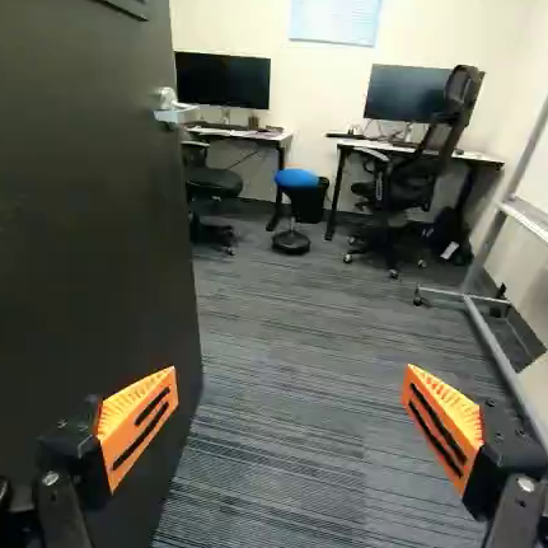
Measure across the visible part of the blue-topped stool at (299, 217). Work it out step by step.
Real size ≈ 62.3 cm
Endpoints: (298, 254), (302, 170)
Apparent size = √((302 - 298)² + (254 - 170)²) = 84 px
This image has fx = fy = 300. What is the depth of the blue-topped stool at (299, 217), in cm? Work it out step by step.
Depth = focal length × real size / apparent size = 300 × 62.3 / 84 = 222.5 cm
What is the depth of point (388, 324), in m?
1.757
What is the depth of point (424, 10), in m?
2.278
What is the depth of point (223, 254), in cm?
236.3
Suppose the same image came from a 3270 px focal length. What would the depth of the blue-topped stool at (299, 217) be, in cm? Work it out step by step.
Depth = focal length × real size / apparent size = 3270 × 62.3 / 84 = 2425.2 cm
